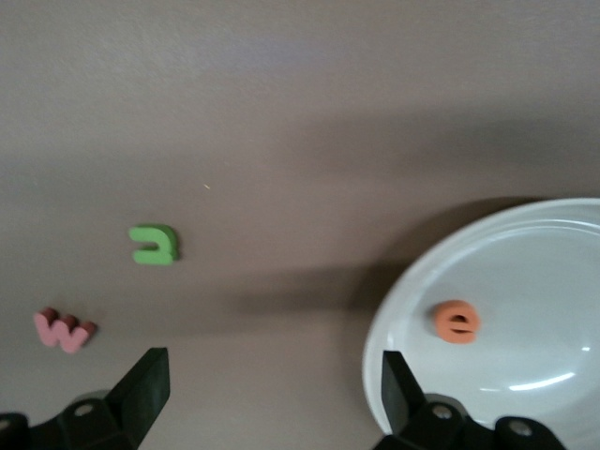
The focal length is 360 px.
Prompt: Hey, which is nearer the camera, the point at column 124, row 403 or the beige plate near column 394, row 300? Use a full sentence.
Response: Of the beige plate near column 394, row 300 and the point at column 124, row 403, the one nearer the lens is the point at column 124, row 403.

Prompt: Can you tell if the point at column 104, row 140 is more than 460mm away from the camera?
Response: No.

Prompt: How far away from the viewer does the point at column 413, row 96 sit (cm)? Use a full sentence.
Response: The range from the camera to the point at column 413, row 96 is 18.1cm.

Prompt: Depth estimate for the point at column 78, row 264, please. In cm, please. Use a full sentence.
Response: Relative to the camera, the point at column 78, row 264 sits at a depth of 22.8cm.

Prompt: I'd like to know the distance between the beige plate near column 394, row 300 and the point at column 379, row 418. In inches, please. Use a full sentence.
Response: The beige plate near column 394, row 300 and the point at column 379, row 418 sit about 3.2in from each other.

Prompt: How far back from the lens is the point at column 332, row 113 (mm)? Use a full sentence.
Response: The camera is separated from the point at column 332, row 113 by 187mm.

